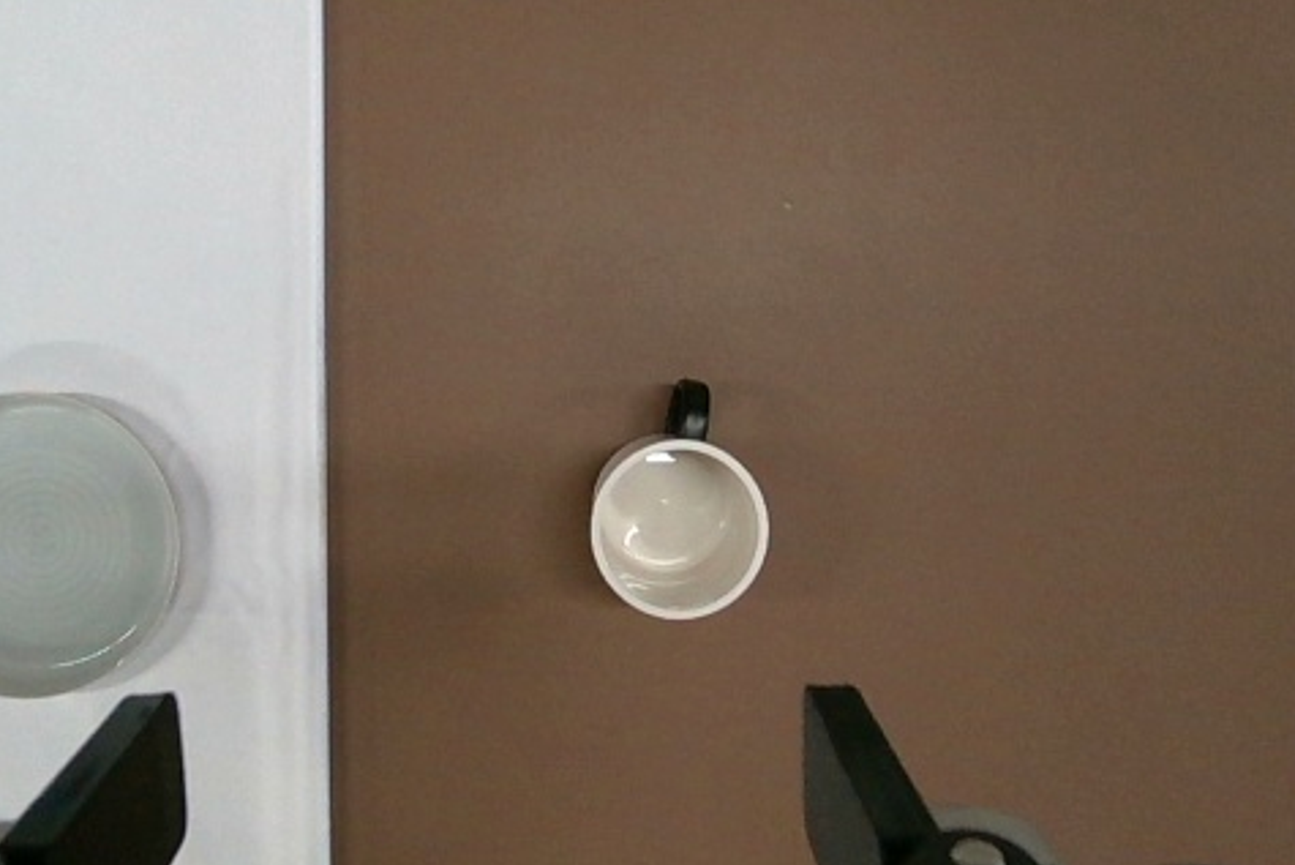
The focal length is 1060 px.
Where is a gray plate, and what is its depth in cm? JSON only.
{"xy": [28, 538], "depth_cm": 64.8}
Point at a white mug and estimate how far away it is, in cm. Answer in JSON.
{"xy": [677, 530], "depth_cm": 64.4}
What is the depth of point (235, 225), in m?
0.650
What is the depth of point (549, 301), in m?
0.651
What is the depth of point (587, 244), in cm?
65.0
